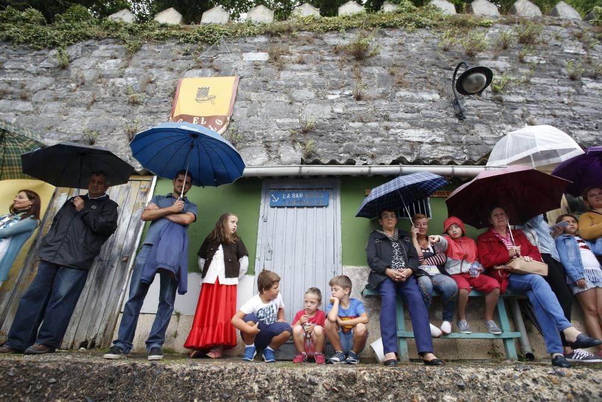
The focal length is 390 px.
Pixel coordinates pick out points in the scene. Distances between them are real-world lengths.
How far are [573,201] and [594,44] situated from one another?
4.28 m

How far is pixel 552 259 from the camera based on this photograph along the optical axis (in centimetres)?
427

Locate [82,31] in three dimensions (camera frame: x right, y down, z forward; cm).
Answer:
(-436, -339, 770)

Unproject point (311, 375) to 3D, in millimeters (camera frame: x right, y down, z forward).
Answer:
(73, 1205, 2658)

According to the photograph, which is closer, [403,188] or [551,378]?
[551,378]

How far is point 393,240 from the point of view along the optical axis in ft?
14.6

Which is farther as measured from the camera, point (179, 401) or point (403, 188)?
point (403, 188)

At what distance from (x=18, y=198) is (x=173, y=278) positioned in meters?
2.50

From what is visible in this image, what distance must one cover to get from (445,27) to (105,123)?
6.57 metres

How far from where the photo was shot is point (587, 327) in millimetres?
4113

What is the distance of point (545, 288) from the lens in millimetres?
3787

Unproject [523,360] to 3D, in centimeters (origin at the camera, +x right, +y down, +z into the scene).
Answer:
(237, 170, 411)

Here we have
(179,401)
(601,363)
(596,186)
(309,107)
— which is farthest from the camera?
(309,107)

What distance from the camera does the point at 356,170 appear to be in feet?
16.6

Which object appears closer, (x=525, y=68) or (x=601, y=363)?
(x=601, y=363)

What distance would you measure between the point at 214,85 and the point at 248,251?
11.1 ft

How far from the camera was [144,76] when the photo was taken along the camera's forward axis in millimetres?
7117

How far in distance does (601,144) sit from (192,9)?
9.55 metres

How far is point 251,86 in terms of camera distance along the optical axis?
685 centimetres

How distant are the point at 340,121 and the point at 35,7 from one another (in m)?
7.81

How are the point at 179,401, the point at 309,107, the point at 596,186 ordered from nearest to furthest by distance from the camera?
the point at 179,401, the point at 596,186, the point at 309,107

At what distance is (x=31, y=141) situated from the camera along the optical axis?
498 centimetres

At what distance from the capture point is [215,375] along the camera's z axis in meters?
2.64
